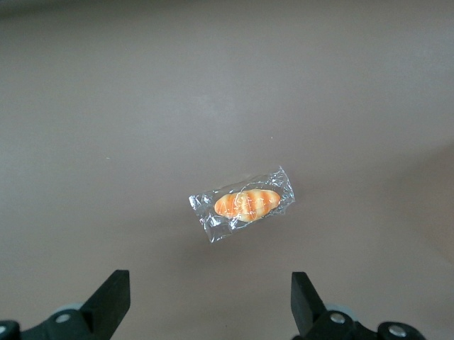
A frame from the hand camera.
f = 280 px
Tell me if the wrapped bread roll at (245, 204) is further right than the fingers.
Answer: yes
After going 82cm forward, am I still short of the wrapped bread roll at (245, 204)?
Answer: no
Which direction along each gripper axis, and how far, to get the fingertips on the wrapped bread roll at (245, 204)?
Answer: right: 4.7cm, down: 7.4cm and forward: 38.3cm
